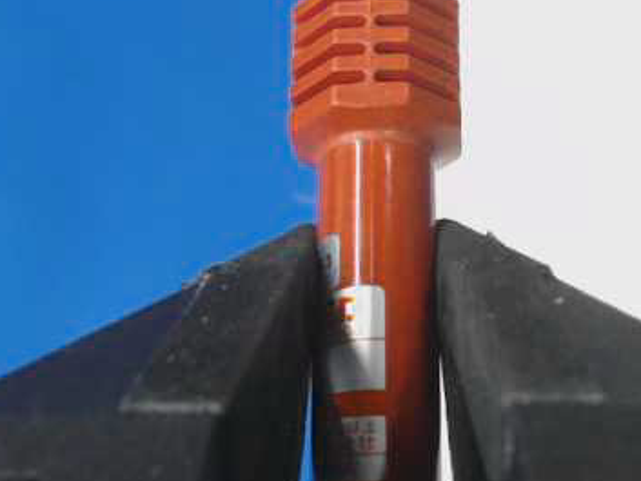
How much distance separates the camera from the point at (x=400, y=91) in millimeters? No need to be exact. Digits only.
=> 147
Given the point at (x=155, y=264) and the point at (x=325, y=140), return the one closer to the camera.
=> point at (x=325, y=140)
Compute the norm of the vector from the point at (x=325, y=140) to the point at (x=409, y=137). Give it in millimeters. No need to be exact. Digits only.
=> 11
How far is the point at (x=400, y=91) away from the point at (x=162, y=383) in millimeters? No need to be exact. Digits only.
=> 70
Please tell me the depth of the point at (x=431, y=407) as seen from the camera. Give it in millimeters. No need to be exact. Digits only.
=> 143
